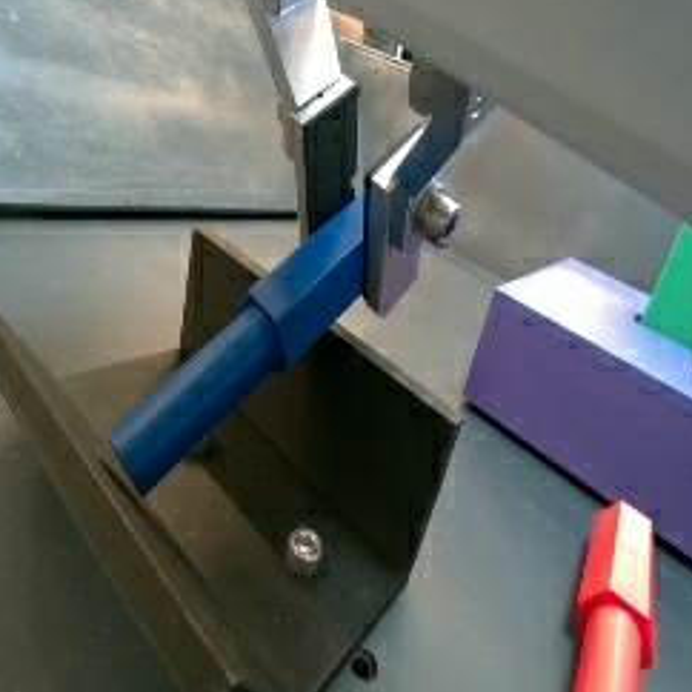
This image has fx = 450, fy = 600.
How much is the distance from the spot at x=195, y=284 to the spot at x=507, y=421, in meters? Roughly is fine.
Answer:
0.17 m
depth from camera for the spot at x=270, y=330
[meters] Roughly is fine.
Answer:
0.12 m
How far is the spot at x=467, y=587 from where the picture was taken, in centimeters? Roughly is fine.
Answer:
15 cm
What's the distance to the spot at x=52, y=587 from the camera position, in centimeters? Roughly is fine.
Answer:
11 cm
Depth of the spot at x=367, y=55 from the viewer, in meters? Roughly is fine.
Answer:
0.61 m
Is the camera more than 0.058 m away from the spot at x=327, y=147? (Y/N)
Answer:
Y
